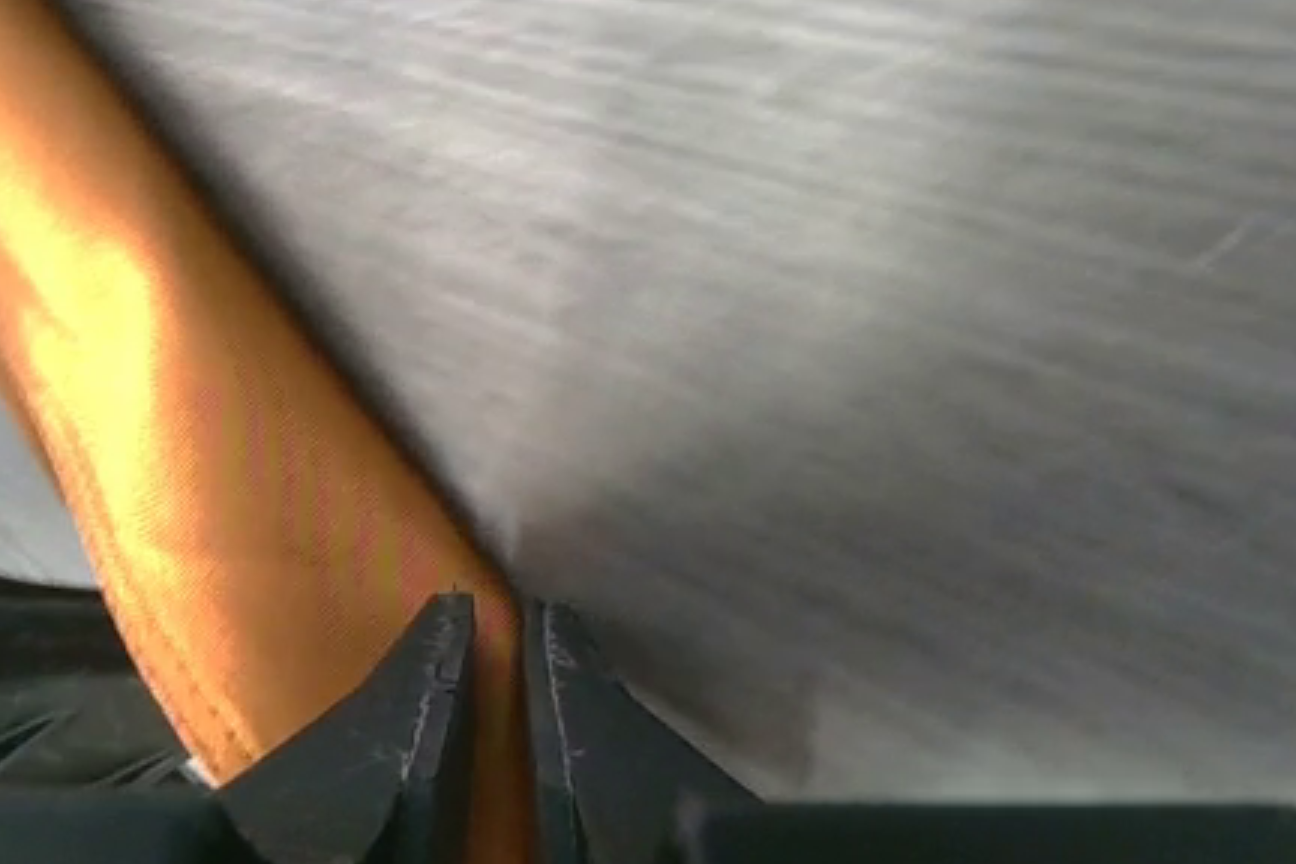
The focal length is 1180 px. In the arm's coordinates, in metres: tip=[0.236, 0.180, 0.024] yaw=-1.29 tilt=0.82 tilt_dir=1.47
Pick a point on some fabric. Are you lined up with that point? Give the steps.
Fabric: at (259, 529)
Spot straight below the gripper: (494, 622)
Gap right in the image ≈ -0.029 m
Gap up in the image ≈ 0.006 m
Image right, in the arm's axes = (cos(yaw), sin(yaw)) = (cos(-1.29), sin(-1.29)) = (0.277, -0.961)
Image up, in the arm's axes = (-sin(yaw), cos(yaw)) = (0.961, 0.277)
Move = gap right * image right + gap up * image up = -0.029 * (0.277, -0.961) + 0.006 * (0.961, 0.277) = (-0.002, 0.030) m
New position = tip + move = (0.236, 0.180) + (-0.002, 0.030) = (0.234, 0.210) m
Length of the move = sqrt((-0.002)^2 + 0.030^2) = 0.030 m
Lined up (within 0.02 m)? 0.030 >= 0.02, so no
